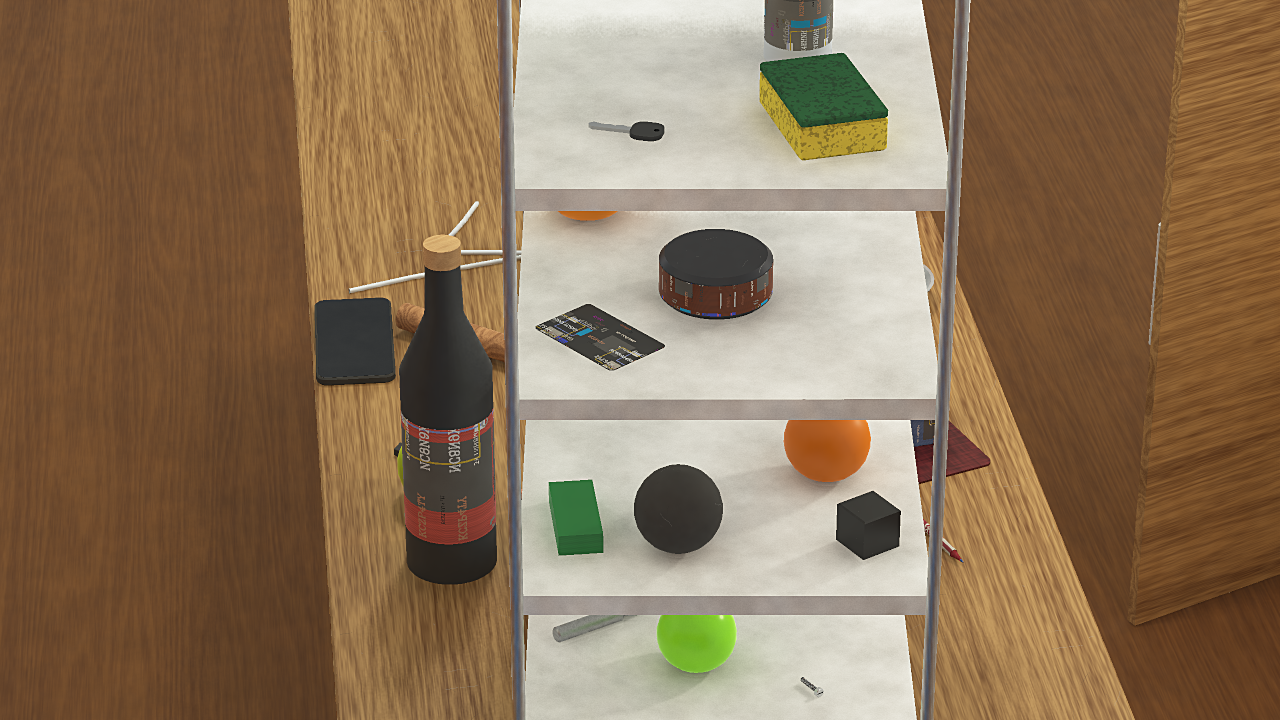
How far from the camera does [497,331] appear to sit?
328.5 cm

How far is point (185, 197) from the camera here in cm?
505.1

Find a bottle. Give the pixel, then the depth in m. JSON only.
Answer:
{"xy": [447, 432], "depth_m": 2.842}

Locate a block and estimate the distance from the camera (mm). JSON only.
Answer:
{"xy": [575, 517], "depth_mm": 2632}

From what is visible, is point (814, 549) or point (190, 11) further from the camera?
point (190, 11)

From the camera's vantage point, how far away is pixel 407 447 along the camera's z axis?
9.415 feet

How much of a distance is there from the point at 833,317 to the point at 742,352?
3.38 inches

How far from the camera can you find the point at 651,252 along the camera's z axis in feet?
8.785

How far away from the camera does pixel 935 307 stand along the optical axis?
3.324 meters

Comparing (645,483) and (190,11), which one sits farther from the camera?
(190,11)

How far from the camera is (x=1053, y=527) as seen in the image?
2.992 metres

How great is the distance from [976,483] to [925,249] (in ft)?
1.410

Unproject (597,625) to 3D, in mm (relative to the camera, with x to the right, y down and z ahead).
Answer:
(-34, 213, 2822)

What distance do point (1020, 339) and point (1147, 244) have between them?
337 millimetres

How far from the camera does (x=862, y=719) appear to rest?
2723 millimetres

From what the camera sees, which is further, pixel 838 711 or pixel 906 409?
pixel 838 711

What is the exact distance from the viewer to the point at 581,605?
2.576m

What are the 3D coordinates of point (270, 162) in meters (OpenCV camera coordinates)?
(-0.542, -0.290, 5.148)

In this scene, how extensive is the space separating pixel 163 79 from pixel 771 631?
2.775m
